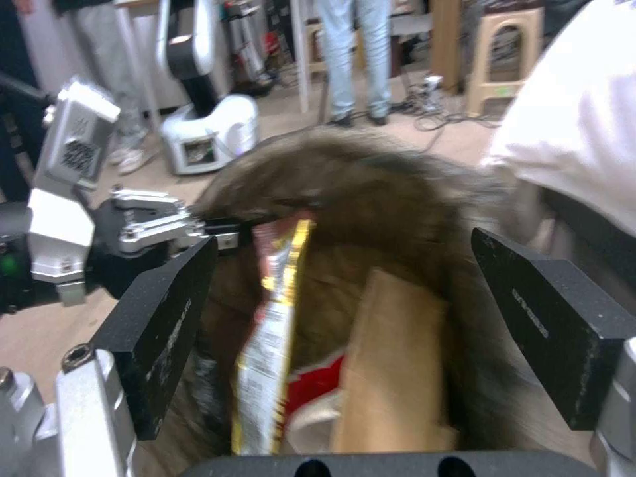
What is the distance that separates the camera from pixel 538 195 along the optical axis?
0.793 m

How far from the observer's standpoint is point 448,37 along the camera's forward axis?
221.0 cm

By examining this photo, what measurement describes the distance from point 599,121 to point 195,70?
5.243 ft

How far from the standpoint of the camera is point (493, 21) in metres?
1.707

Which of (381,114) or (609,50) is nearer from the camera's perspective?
(609,50)

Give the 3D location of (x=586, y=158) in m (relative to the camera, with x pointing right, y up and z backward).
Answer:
(0.455, 0.100, -0.542)

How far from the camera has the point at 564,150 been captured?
59.3cm

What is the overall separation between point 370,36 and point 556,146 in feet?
4.899

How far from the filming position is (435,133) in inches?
71.21

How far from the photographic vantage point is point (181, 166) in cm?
174.0

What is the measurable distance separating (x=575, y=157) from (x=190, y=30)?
172.2cm

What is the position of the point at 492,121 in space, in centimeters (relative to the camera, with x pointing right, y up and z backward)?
(98.7, 49.3, -182.1)

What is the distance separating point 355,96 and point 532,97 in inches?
78.80

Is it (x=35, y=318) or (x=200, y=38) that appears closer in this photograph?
(x=35, y=318)

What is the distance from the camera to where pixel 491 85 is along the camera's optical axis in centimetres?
182.9

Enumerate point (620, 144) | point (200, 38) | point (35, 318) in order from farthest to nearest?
1. point (200, 38)
2. point (35, 318)
3. point (620, 144)

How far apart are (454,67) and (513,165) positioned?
1795 millimetres

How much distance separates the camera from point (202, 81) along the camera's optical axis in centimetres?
167.9

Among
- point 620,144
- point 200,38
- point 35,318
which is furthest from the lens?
point 200,38

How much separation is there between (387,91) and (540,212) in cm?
137.3

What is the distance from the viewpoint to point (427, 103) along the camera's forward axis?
2.127 meters

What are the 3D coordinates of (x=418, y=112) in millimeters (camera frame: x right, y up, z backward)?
(653, 617, -2117)
